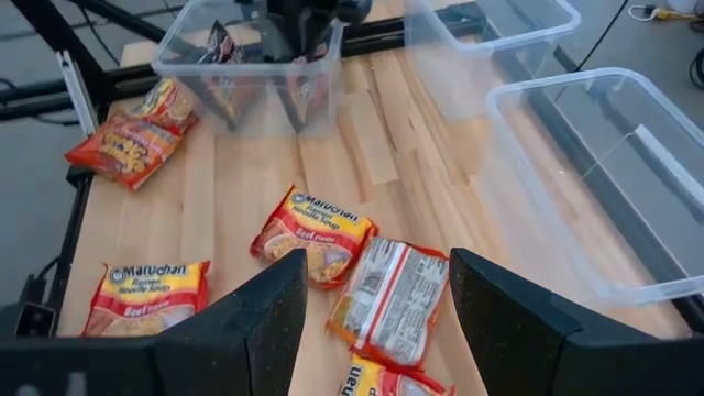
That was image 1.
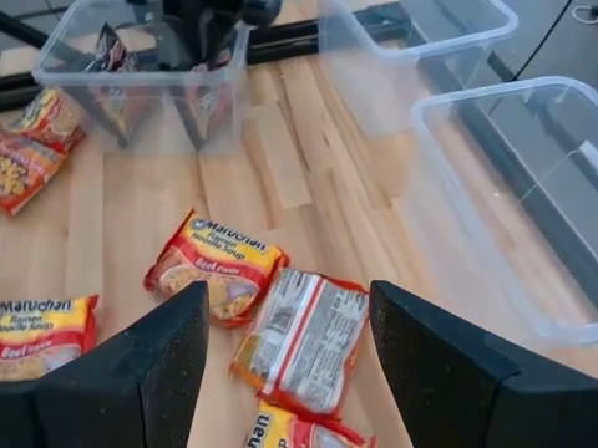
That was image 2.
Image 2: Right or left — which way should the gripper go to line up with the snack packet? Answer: left
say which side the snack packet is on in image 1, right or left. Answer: left
